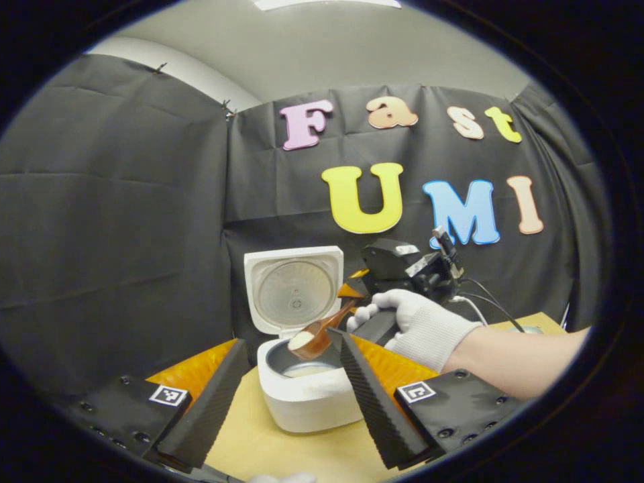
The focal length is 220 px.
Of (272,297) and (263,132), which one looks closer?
(272,297)

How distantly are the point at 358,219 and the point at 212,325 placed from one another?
0.862 metres

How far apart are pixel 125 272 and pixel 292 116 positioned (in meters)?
1.154

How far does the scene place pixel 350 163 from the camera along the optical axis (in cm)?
91.7

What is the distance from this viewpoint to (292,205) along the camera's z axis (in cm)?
97.3

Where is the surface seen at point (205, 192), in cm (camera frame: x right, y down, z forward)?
(-55.0, -27.0, 89.4)

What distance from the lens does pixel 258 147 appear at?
1019 millimetres

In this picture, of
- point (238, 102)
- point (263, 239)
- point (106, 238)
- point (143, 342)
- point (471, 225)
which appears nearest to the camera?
point (106, 238)

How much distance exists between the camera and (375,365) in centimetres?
10.3

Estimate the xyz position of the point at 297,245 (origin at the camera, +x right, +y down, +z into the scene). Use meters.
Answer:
(-0.111, 0.019, 0.972)

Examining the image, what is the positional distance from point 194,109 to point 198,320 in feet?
4.033

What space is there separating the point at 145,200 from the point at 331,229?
0.790m

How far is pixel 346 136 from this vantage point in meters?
0.913

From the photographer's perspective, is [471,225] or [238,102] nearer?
[471,225]

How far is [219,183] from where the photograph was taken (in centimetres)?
99.0

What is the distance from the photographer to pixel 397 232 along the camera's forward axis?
0.867m

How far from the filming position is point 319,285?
56.7 cm

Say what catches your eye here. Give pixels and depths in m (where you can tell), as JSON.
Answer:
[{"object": "tabletop", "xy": [264, 443]}, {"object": "rice cooker", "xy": [309, 396], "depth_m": 0.293}, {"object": "wooden spoon", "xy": [316, 335]}]
